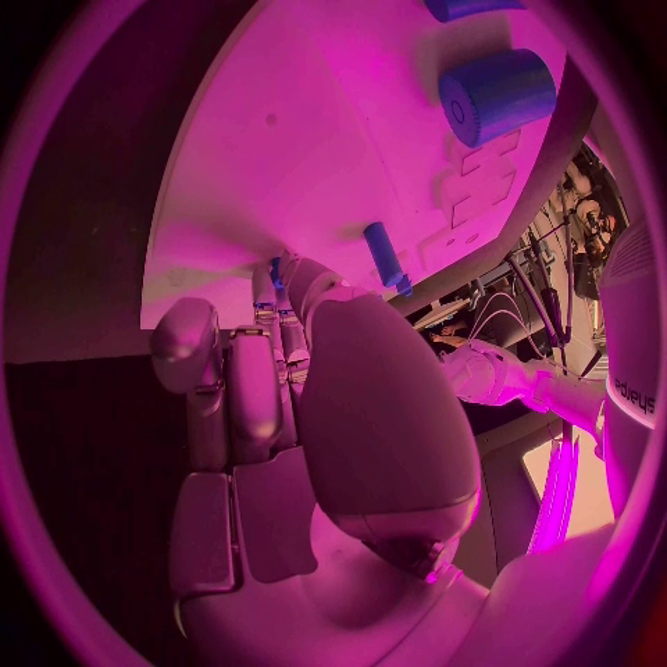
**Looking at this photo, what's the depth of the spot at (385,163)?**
That's 0.090 meters.

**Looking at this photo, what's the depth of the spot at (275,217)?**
That's 0.098 meters.

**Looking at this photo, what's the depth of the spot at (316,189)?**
That's 0.093 meters.

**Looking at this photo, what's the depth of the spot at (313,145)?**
That's 0.070 meters.

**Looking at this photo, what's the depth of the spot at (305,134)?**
That's 0.064 meters.

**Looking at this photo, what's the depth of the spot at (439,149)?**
That's 0.085 meters.

